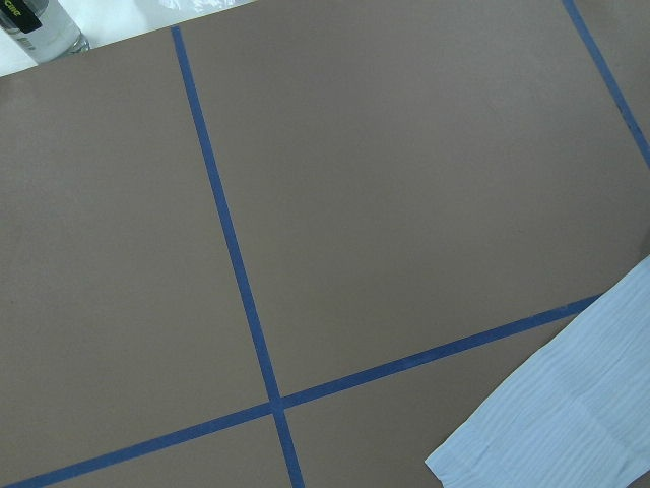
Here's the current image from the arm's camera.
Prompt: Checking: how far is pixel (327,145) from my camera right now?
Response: 18.2 in.

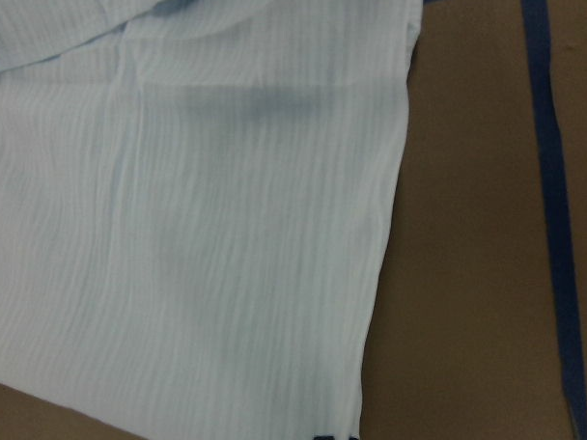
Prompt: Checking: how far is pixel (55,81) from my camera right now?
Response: 9.9 in.

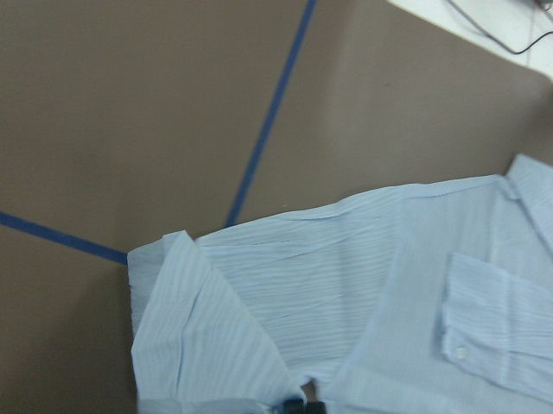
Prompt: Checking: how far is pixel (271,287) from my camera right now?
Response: 15.2 in.

